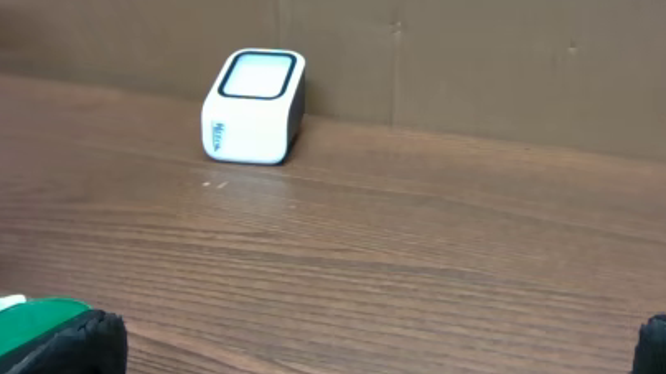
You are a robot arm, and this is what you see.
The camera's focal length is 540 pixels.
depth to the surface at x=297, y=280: 40 centimeters
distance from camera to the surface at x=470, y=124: 61 centimeters
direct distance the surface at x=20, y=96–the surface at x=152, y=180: 35 centimeters
